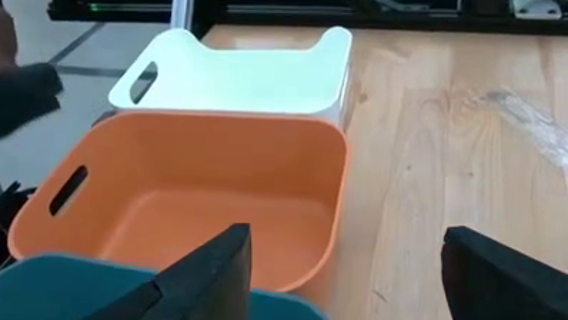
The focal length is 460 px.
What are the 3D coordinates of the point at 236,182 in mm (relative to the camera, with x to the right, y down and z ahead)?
(-40, 19, 392)

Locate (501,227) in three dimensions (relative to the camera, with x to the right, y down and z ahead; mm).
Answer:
(162, 50, 336)

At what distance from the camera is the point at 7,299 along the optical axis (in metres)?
0.26

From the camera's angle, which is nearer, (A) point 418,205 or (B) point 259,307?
(B) point 259,307

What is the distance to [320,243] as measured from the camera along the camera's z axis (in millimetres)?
353

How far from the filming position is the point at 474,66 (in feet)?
1.63

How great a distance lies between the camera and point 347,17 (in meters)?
0.59

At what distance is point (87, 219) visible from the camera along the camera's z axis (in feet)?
1.20

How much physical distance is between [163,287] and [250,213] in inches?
12.34

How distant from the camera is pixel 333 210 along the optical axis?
0.37 m

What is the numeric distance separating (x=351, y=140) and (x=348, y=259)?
130 mm

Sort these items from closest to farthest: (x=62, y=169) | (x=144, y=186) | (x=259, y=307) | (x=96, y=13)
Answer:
(x=259, y=307) < (x=62, y=169) < (x=144, y=186) < (x=96, y=13)

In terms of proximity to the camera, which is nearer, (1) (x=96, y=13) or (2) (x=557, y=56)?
(2) (x=557, y=56)

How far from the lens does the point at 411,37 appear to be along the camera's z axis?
0.56 m

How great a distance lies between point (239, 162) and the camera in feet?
1.24

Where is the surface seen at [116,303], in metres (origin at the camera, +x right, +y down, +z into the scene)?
(-0.025, 0.021, 0.068)

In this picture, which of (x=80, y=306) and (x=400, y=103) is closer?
(x=80, y=306)

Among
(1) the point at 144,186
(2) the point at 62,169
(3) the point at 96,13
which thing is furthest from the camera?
(3) the point at 96,13

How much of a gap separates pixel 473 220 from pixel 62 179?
30.8 centimetres

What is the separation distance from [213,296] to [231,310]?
14 mm

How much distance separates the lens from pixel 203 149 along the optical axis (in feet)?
1.24

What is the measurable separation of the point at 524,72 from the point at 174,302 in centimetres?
50.1
